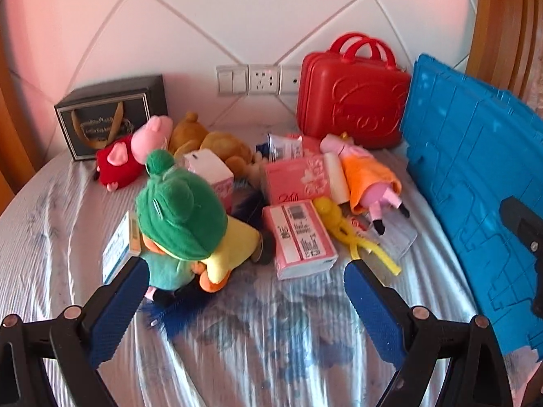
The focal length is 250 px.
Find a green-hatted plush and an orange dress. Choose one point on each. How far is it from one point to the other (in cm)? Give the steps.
Green-hatted plush: pixel (180, 212), depth ≈ 22.7 cm
Orange dress: pixel (364, 172), depth ≈ 39.2 cm
Offset across the image ≈ 26.7 cm
Depth offset = 39.2 - 22.7 = 16.5 cm
Total distance = sqrt(offset across the image^2 + depth offset^2) = sqrt(26.7^2 + 16.5^2) = 31.4 cm
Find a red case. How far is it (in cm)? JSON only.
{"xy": [357, 96], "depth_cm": 48.1}
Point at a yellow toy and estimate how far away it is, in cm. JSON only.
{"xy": [337, 225], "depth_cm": 39.6}
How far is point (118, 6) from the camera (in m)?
0.42
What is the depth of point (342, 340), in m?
0.27
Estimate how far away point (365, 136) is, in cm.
54.7
